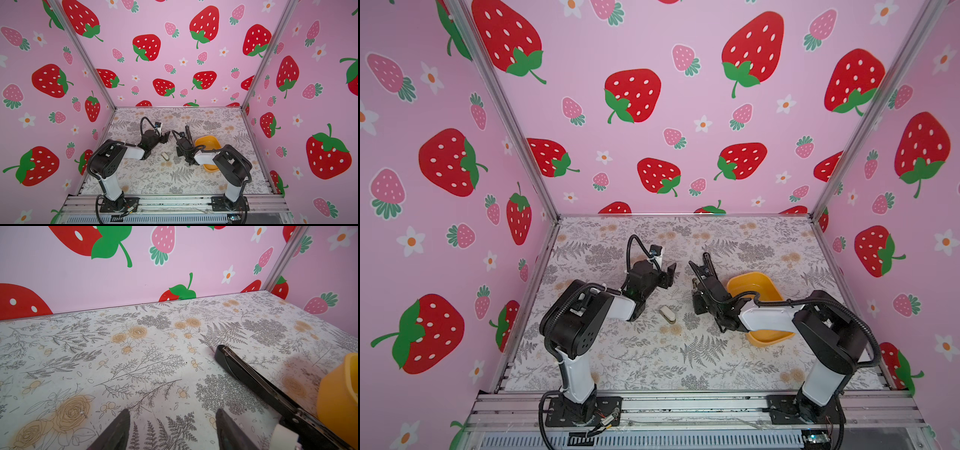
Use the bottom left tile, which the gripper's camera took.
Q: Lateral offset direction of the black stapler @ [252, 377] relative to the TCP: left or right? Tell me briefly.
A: My answer: right.
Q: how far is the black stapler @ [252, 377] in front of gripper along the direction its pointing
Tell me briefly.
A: 9.6 centimetres in the pointing direction.
